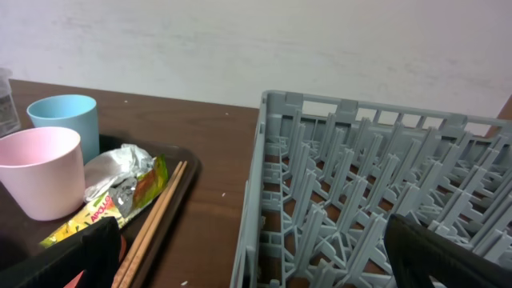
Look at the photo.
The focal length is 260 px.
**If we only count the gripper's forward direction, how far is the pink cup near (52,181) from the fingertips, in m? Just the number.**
0.136

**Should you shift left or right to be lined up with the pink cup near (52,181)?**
left

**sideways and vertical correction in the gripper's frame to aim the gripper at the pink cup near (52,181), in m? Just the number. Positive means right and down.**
[-0.194, 0.065]

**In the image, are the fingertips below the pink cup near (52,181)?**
yes

